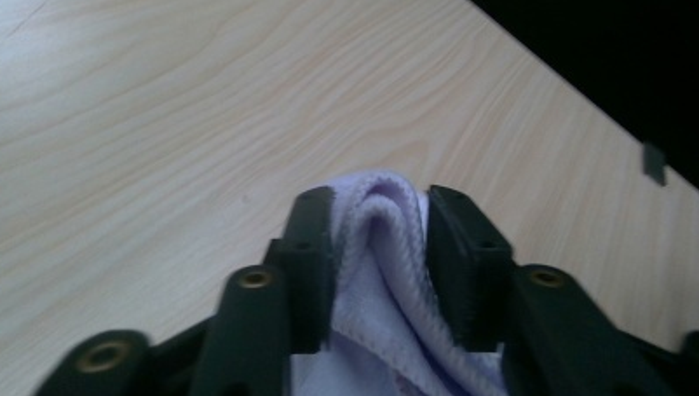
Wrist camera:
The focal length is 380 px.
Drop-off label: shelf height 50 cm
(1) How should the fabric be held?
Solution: Gently but firmly, by the fold
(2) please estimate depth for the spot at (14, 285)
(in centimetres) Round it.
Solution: 12 cm
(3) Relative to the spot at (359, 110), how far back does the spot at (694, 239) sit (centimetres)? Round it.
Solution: 7 cm
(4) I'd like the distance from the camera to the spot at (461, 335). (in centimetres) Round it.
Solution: 8 cm
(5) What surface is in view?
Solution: It is a light-coloured surface with a wood-grain pattern.
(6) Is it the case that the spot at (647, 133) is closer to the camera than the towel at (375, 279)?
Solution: no
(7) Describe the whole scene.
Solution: A black gripper is pinching a folded piece of pale lavender fabric between its two fingers. Below it is a light wood-grain surface, with a dark area beyond its edge at the upper right.
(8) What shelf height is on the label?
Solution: 50 cm
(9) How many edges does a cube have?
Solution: 12 edges
